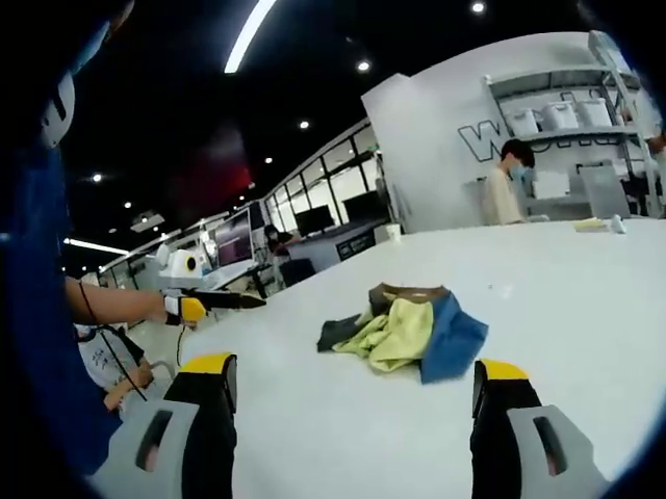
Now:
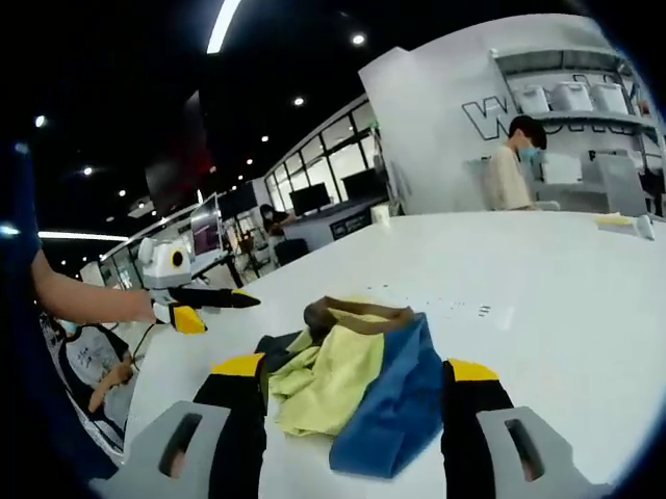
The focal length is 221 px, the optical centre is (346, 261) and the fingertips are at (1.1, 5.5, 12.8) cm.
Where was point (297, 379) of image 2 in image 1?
[375, 336]
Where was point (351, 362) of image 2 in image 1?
[416, 316]
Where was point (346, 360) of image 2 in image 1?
[412, 315]
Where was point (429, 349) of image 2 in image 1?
[459, 310]
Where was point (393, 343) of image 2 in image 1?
[437, 306]
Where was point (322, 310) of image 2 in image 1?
[380, 293]
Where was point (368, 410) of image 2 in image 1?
[435, 341]
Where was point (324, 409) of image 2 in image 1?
[407, 344]
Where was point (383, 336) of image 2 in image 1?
[430, 303]
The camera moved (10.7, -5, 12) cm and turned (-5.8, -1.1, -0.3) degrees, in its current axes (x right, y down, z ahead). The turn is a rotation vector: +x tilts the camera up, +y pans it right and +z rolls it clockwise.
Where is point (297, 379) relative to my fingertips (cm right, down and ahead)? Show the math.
Match in image 1: (375, 336)
Lens distortion: too large to triangulate
Estimated depth: about 21.3 cm
Right of the camera: about -5.4 cm
Down from the camera: about 13.0 cm
From the fingertips = (right, down, depth) - fingertips = (-5.4, 13.0, 21.3) - (1.1, 5.5, 12.8) = (-6.5, 7.5, 8.5) cm
Between the fingers? no
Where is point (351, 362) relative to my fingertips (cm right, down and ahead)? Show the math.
Match in image 1: (416, 316)
Lens distortion: small
With the camera's turn undone = (416, 316) rotated by (5.8, 1.1, 0.3) degrees = (419, 293)
Disparity in y = 293 - 362 = -69 px
Pixels from centre = 293 - 261 = 32 px
Depth = (focal length * move down - pixels from centre * move ahead) / disparity = (221 * (-5) - 32 * 12) / (-69) = (-1105 - 384) / (-69) = -1489 / (-69) = 21.6 cm
Right of the camera: about 0.5 cm
Down from the camera: about 10.7 cm
From the fingertips = (right, down, depth) - fingertips = (0.5, 10.7, 21.6) - (1.1, 5.5, 12.8) = (-0.6, 5.2, 8.8) cm
Between the fingers? no
